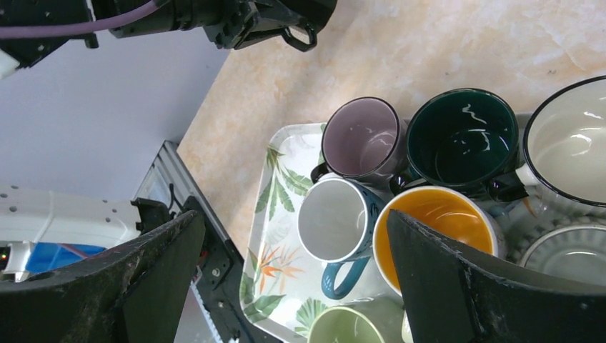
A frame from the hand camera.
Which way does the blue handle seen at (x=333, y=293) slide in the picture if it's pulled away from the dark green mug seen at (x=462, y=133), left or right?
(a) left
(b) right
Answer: (a) left
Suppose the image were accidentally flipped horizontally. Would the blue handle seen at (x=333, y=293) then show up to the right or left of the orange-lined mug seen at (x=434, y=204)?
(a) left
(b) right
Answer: (b) right
